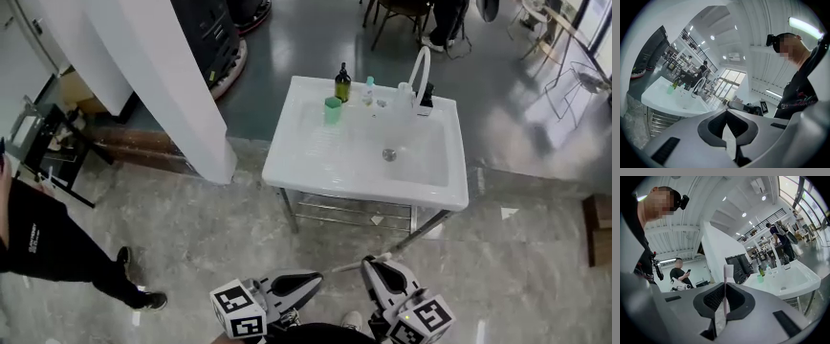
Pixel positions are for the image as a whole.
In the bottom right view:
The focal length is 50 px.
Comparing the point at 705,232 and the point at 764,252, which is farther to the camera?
the point at 764,252

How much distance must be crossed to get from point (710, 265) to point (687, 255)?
254.9 cm

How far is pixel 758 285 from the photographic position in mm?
485

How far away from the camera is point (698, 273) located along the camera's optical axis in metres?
3.486

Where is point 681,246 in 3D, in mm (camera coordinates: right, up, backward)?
(-2304, 653, -2059)

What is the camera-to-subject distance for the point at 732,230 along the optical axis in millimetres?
5861

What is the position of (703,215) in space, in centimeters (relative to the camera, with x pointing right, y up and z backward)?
(-71.7, 138.7, -118.9)

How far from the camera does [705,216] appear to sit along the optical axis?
1133 mm

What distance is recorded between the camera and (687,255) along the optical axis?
310.9 centimetres

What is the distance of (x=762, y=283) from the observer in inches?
18.46

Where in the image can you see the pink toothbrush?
(727,271)

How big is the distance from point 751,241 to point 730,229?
3.176 m

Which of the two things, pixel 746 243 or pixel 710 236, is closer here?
pixel 710 236

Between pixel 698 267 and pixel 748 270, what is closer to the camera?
pixel 748 270

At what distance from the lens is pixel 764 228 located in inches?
147.16

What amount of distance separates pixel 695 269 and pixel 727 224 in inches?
232.41

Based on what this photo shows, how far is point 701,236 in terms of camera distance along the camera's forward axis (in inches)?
76.76

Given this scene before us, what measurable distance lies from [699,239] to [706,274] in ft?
9.273
